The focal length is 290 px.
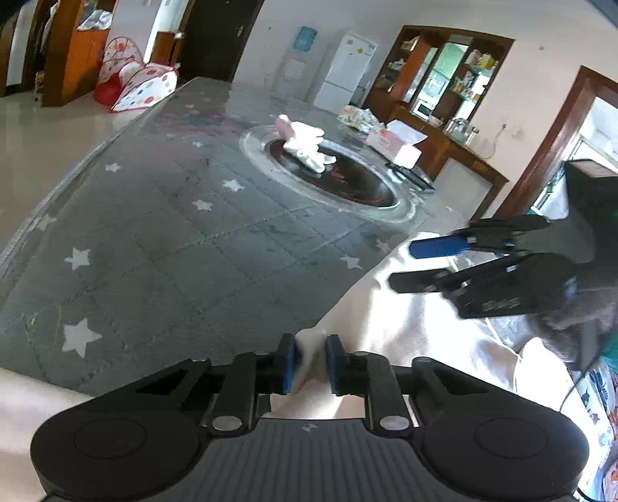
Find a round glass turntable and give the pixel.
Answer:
(402, 209)

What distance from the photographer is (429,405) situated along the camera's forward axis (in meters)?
0.070

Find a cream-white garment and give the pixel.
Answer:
(406, 329)

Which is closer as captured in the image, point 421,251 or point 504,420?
point 504,420

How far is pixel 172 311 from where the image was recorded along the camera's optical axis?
16.1 centimetres

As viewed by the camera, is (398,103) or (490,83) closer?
(490,83)

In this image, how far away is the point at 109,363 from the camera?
0.120m

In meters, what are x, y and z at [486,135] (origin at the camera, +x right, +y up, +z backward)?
(1.536, 1.187, -1.958)

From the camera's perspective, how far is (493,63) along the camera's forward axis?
5.883 ft

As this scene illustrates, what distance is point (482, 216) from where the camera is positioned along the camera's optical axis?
79.93 inches

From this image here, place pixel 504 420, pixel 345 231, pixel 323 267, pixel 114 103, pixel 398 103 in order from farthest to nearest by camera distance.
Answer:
pixel 398 103
pixel 114 103
pixel 345 231
pixel 323 267
pixel 504 420

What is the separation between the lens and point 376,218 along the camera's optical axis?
0.374 metres

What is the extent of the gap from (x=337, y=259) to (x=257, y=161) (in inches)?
7.71

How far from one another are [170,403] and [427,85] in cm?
446.4

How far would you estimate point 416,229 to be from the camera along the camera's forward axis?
1.323ft

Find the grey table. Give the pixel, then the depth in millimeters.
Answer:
(174, 238), 205 millimeters

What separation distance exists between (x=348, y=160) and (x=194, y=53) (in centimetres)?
424.5

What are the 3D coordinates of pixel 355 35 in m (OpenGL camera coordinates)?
(0.594, 3.136, -2.823)

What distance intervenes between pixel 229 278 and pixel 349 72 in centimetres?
410.5

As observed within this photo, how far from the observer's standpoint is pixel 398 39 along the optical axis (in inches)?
124.36

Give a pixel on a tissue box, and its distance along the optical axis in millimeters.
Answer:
(397, 145), 628 millimeters
